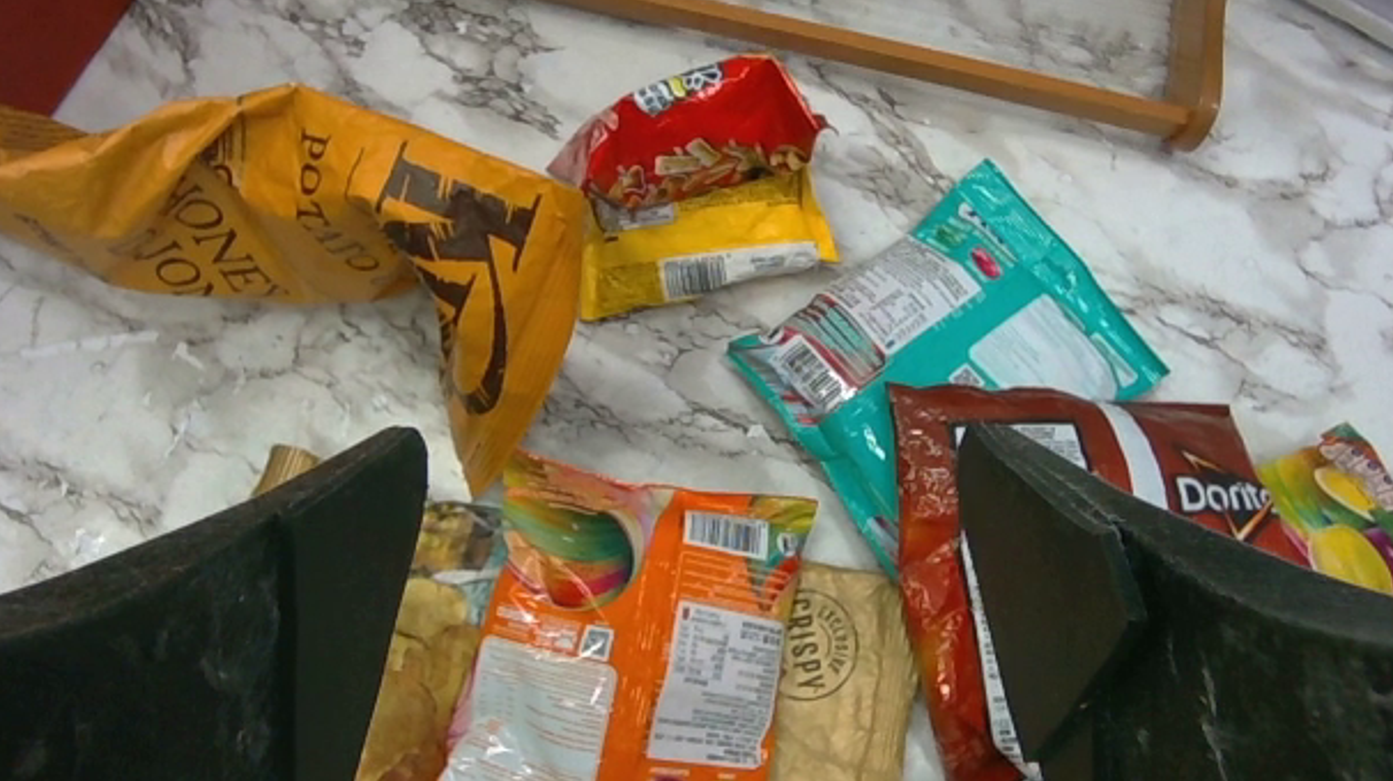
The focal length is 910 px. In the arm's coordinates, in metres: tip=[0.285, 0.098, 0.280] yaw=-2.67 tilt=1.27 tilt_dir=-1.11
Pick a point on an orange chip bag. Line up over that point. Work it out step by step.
Orange chip bag: at (608, 740)
Spot straight below the gripper: (692, 596)
Offset right in the picture ≈ -0.031 m
Offset up in the picture ≈ -0.053 m
Picture right, in the arm's axes = (cos(yaw), sin(yaw)) = (cos(-2.67), sin(-2.67)) = (-0.891, -0.454)
Picture up, in the arm's axes = (-sin(yaw), cos(yaw)) = (0.454, -0.891)
Move = offset right * picture right + offset up * picture up = -0.031 * (-0.891, -0.454) + (-0.053) * (0.454, -0.891) = (0.004, 0.061) m
New position = tip + move = (0.285, 0.098) + (0.004, 0.061) = (0.289, 0.159) m
Distance to move = sqrt(0.004^2 + 0.061^2) = 0.061 m
Lined up before moving (within 0.02 m)? 0.061 >= 0.02, so no
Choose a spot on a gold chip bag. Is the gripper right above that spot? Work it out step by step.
Gold chip bag: at (849, 681)
Spot straight below the gripper: (692, 596)
Offset right in the picture ≈ 0.067 m
Offset up in the picture ≈ -0.032 m
Picture right, in the arm's axes = (cos(yaw), sin(yaw)) = (cos(-2.67), sin(-2.67)) = (-0.891, -0.454)
Picture up, in the arm's axes = (-sin(yaw), cos(yaw)) = (0.454, -0.891)
Move = offset right * picture right + offset up * picture up = 0.067 * (-0.891, -0.454) + (-0.032) * (0.454, -0.891) = (-0.074, -0.002) m
New position = tip + move = (0.285, 0.098) + (-0.074, -0.002) = (0.211, 0.096) m
Distance to move = sqrt((-0.074)^2 + (-0.002)^2) = 0.074 m
Lined up (within 0.02 m)? 0.074 >= 0.02, so no
